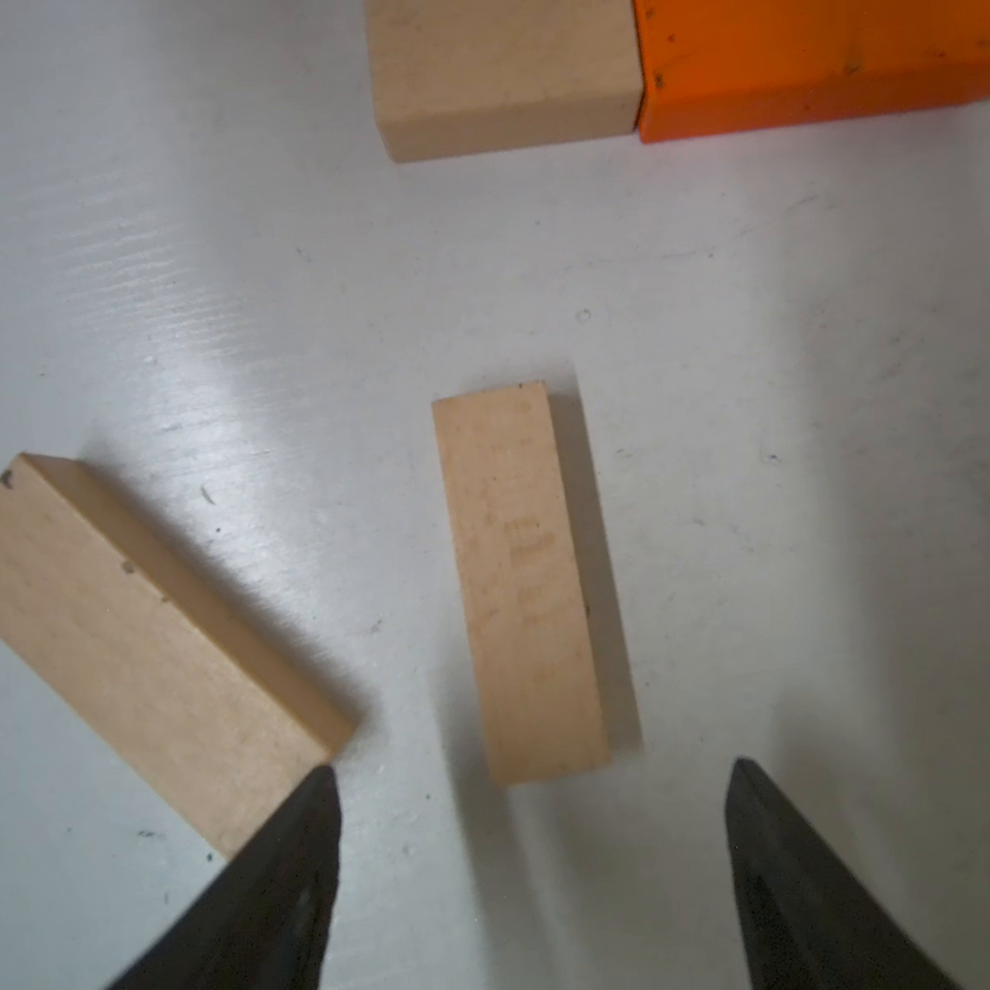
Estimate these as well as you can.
Aligning with the plain beige block located at column 492, row 73. Lateral correction? Vertical correction? No need to be exact. Answer in a sentence. -> It needs 0.01 m left and 0.11 m up.
Aligning with the orange block located at column 745, row 63. Lateral correction? Vertical correction? No need to be exact. Answer in a sentence. -> It needs 0.05 m right and 0.11 m up.
Give the fingertip-relative position of the beige plank located at column 525, row 606, gripper frame. No need to be exact. Tell me briefly. -> 0.00 m right, 0.02 m up and 0.03 m forward.
Along the viewing direction, how far away is the orange block located at column 745, row 63? No need to be exact. Answer in a sentence. -> The camera is 0.12 m from the orange block located at column 745, row 63.
In the direction the gripper is pointing, how far off is the plain beige block located at column 492, row 73? No need to be exact. Tell me briefly. -> Approx. 0.08 m.
